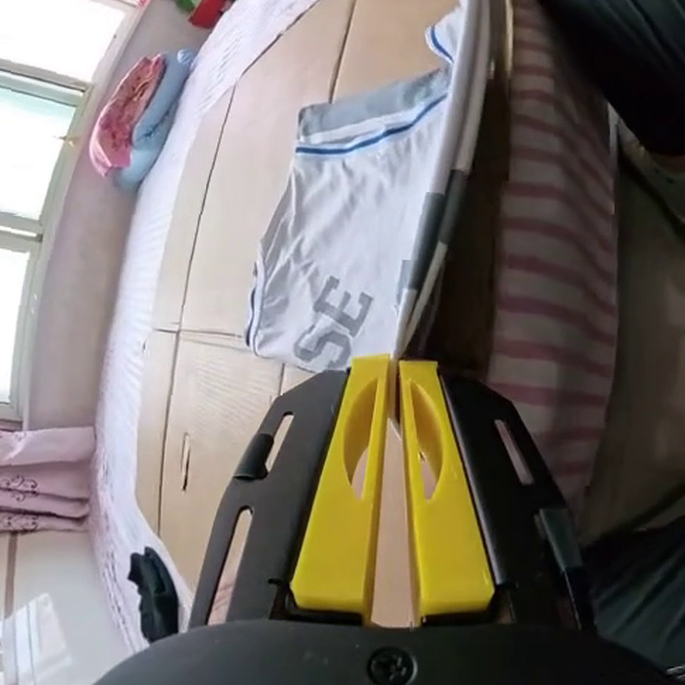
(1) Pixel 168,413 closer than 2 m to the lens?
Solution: yep
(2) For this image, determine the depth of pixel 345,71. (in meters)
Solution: 0.65
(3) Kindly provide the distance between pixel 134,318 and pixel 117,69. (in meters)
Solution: 2.60
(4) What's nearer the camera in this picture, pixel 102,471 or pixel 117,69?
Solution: pixel 102,471
